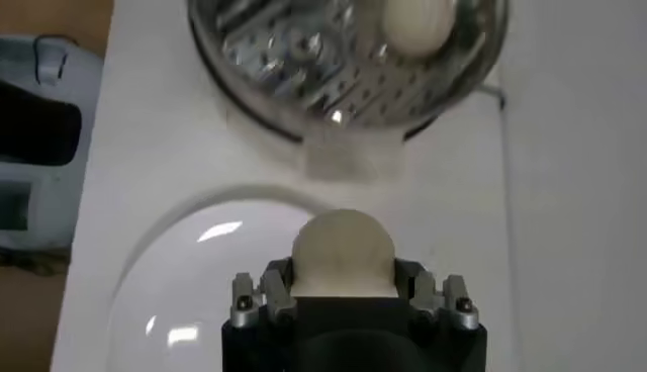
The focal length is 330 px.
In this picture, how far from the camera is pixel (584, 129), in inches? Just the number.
16.1
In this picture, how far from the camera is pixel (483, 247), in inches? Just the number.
19.7
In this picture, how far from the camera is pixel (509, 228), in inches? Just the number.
20.2
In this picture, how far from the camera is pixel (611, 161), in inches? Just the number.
14.8
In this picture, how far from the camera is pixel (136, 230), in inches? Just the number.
16.1
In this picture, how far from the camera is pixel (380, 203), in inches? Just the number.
18.9
